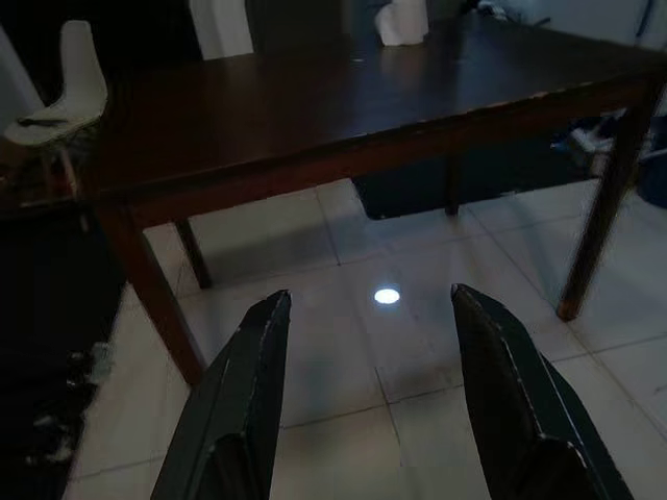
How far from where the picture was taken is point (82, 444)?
885 mm

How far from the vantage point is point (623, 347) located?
96.6cm

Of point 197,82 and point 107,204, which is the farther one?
point 197,82

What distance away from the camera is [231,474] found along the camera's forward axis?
65 millimetres

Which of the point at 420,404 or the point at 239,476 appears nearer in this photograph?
the point at 239,476

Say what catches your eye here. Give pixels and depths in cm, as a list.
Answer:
- table leg (157,302): 60.3 cm

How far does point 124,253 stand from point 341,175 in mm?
296

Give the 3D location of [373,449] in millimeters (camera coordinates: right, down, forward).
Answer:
(70, 388, 819)

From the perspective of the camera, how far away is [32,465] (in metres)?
0.813

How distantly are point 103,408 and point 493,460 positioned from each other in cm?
107.6

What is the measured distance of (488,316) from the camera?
0.264 feet

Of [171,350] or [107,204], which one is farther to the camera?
[171,350]

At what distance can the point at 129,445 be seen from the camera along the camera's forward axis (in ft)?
2.863

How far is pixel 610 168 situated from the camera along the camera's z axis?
0.803 meters

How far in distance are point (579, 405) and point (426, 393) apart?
2.925 ft

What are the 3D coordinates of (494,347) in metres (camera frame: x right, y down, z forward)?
(0.030, 0.019, 0.081)

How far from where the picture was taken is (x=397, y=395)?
90.3 cm

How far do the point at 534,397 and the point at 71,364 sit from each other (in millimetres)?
1084
